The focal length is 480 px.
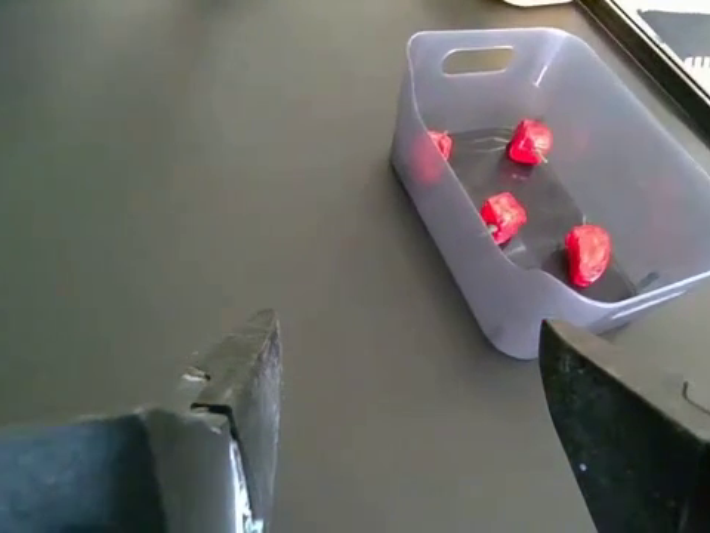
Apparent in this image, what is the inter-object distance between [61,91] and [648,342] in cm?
41.7

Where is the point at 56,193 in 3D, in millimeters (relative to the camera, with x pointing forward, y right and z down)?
(284, -169, -42)

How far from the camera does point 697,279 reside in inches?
8.74

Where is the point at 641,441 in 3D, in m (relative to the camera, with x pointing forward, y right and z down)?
(0.066, 0.041, 0.025)

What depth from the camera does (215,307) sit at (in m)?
0.261

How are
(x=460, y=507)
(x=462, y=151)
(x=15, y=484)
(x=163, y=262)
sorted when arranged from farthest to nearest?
(x=462, y=151), (x=163, y=262), (x=460, y=507), (x=15, y=484)

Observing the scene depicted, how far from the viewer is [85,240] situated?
0.271 metres

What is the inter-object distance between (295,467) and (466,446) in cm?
8.6

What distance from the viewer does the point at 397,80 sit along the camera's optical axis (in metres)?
0.400

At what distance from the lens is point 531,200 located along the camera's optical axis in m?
0.346

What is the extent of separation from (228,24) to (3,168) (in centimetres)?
20.7

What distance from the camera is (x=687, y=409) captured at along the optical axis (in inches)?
2.43

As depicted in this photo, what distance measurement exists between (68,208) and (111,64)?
0.430 ft

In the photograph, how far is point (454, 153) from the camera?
0.358 m

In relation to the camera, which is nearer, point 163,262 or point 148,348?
point 148,348

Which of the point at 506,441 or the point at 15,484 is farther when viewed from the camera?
the point at 506,441

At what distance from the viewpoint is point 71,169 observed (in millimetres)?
295
